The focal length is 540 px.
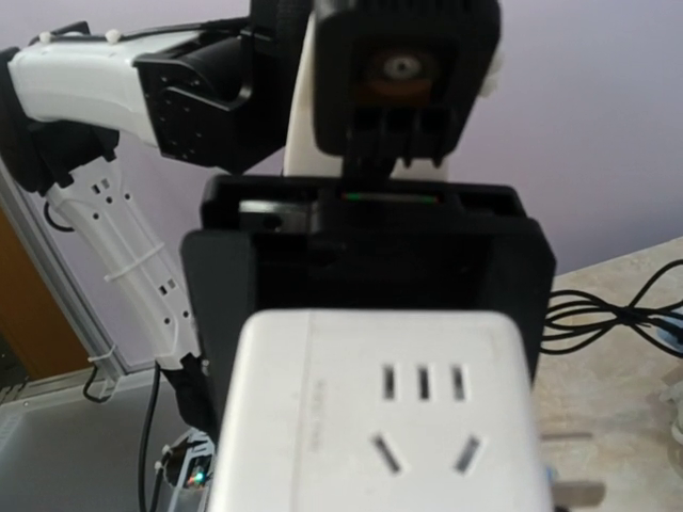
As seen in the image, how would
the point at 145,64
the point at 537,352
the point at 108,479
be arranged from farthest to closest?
the point at 108,479 → the point at 145,64 → the point at 537,352

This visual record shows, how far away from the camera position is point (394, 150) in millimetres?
126

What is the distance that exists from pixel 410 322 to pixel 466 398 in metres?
0.02

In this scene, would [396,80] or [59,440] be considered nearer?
[396,80]

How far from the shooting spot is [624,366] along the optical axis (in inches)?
19.69

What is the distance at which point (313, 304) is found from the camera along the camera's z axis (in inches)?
5.99

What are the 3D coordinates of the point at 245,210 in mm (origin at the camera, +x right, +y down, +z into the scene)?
(-27, -14, 163)

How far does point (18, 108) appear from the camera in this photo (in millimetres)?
372

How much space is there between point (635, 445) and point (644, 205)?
376 mm

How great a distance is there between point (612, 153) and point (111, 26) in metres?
0.62

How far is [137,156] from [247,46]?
48.2 cm

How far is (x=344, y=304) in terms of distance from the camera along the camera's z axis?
15.3 centimetres

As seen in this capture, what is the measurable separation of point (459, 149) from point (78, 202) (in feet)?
1.40

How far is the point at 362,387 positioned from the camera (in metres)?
0.10

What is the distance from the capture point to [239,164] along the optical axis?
250 millimetres

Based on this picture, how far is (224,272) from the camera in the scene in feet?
0.45

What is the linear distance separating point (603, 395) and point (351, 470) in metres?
0.48

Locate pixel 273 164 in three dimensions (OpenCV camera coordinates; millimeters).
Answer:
(-71, -104, 613)

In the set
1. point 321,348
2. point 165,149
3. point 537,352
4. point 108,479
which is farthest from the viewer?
point 108,479

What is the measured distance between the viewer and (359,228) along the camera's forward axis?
0.15 m

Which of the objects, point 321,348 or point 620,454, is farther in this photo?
point 620,454

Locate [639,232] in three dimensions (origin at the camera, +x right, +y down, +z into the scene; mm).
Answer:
(416, -33, 689)

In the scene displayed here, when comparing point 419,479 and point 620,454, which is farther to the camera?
point 620,454
